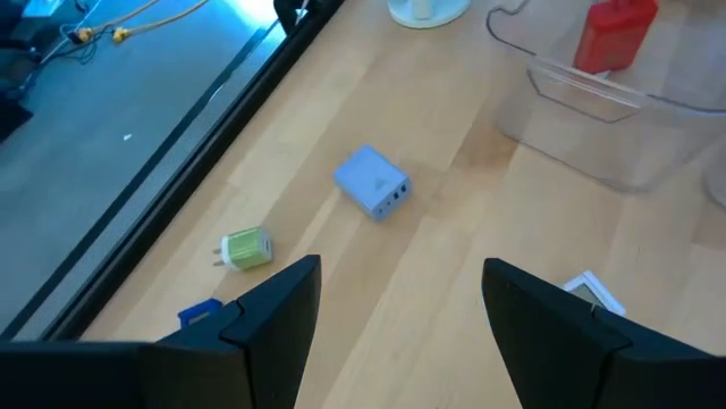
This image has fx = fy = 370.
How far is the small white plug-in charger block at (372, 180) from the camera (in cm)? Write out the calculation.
True size ~ 6.1 cm
Edges: (350, 158), (397, 205)
Apparent size = sqrt((397 - 350)**2 + (205 - 158)**2) = 66 px
Depth = focal length * true size / apparent size = 370 * 6.1 / 66 = 34.2 cm
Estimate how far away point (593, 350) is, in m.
0.06
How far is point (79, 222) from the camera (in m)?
1.62
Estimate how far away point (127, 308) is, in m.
0.35
